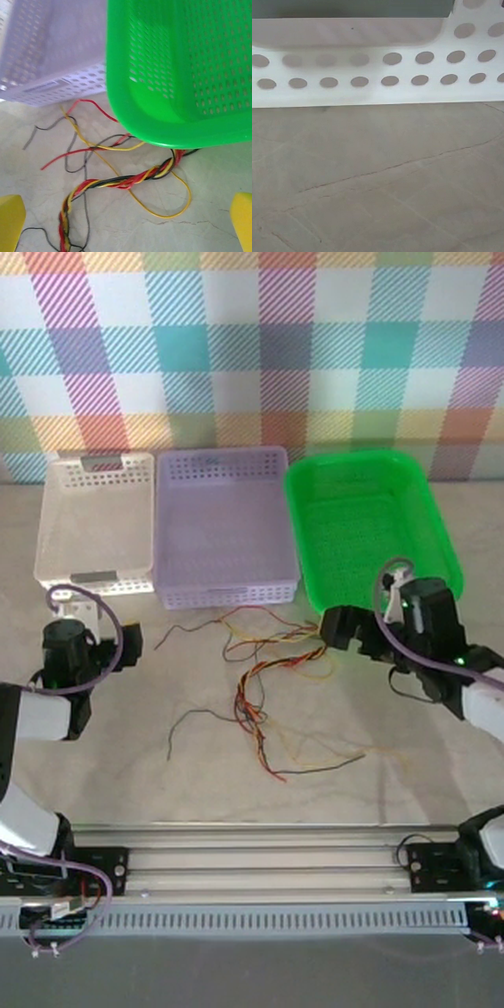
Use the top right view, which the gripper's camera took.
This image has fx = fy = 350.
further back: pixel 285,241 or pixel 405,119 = pixel 405,119
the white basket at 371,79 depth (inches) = 6.7
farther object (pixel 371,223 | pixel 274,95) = pixel 274,95
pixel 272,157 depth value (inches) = 6.6
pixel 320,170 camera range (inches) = 6.5
